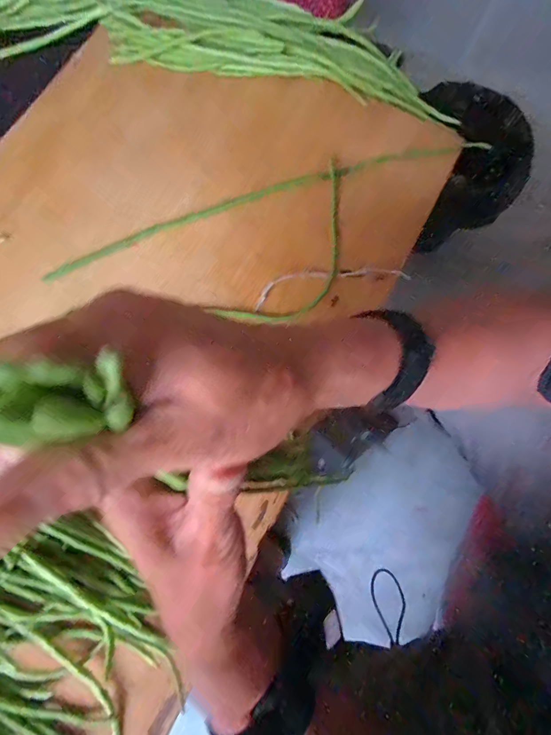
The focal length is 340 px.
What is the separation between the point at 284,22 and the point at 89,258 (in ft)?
1.274

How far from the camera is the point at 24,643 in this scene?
301 mm

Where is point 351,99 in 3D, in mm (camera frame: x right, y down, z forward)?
(94, -334, 428)

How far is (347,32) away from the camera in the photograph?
0.436 metres

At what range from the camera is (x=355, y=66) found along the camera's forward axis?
1.405 ft

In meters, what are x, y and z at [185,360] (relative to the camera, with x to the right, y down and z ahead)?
(-0.032, -0.003, 0.121)

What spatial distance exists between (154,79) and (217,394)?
0.502m

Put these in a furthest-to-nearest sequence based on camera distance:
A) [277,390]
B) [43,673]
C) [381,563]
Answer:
1. [381,563]
2. [43,673]
3. [277,390]

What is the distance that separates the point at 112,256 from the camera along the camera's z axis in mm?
383

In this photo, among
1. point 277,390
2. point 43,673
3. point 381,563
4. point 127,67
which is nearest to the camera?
point 277,390

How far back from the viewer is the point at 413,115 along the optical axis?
44.6cm

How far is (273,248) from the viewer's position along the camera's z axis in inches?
15.82

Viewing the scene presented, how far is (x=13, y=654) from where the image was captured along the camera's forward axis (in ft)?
0.971

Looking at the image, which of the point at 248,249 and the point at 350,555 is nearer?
the point at 248,249

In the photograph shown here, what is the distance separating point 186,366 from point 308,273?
0.298 metres

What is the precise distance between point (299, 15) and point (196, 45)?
0.467 ft

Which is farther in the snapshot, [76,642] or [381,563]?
[381,563]

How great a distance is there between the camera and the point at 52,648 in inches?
11.90

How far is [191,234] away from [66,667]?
17.14 inches

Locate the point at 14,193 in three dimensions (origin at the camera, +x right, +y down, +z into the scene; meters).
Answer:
(-0.311, -0.207, 0.409)

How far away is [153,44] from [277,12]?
0.163 metres

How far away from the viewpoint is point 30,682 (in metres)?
0.296

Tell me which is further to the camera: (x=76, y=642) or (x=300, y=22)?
(x=300, y=22)
